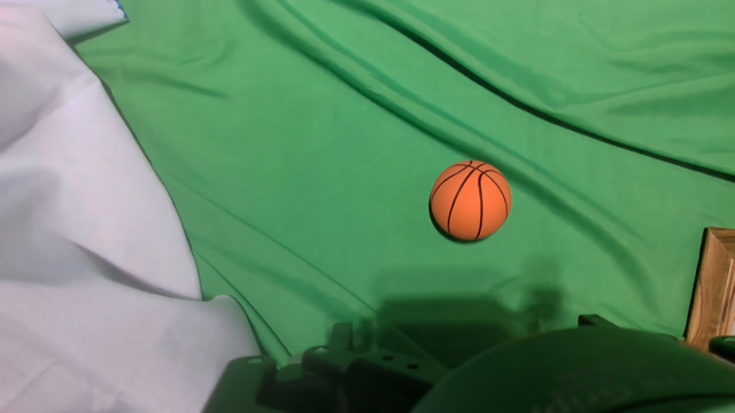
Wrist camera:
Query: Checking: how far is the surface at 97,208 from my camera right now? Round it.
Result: Approximately 41 centimeters
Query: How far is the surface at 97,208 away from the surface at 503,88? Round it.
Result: Approximately 34 centimeters
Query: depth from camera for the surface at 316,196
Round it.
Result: Approximately 42 centimeters
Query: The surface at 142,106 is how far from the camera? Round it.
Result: Approximately 43 centimeters
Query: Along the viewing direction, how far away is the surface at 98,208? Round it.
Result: Approximately 41 centimeters
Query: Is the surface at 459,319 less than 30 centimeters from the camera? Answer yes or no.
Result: No
